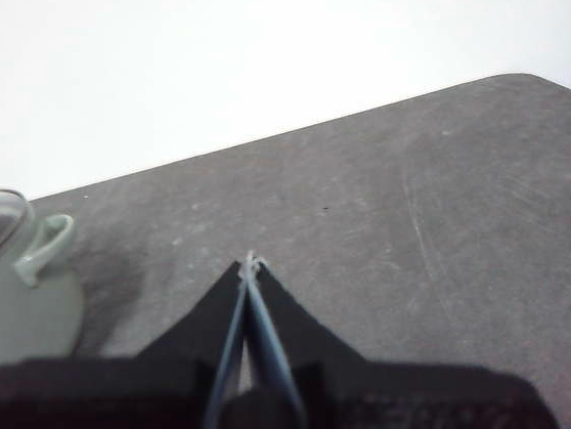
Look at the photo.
the pot at pixel <3, 296> lateral side relative to the gripper: left
end effector advance needed to reach the pot at pixel <3, 296>: 19.0 centimeters
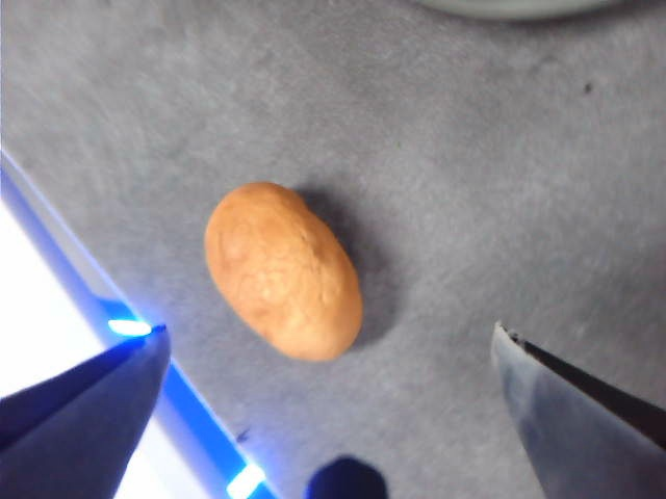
the blue strip at pixel <176, 411> lateral side relative to the gripper: left
end effector advance needed to reach the potato at pixel <280, 267>: 8.3 centimeters
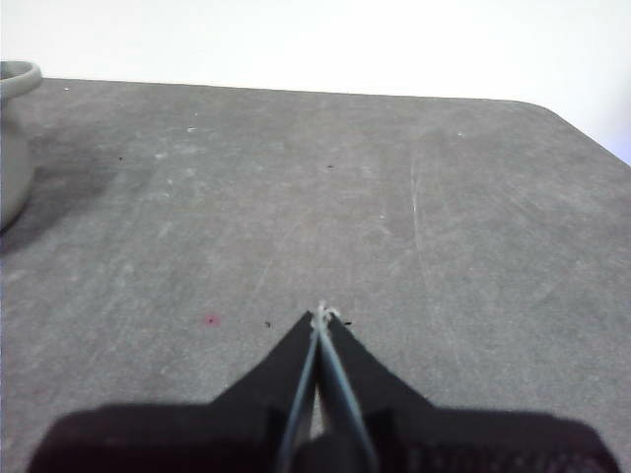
the pot at pixel <13, 137> lateral side relative to the gripper: left
end effector advance needed to reach the pot at pixel <13, 137>: 23.4 centimeters
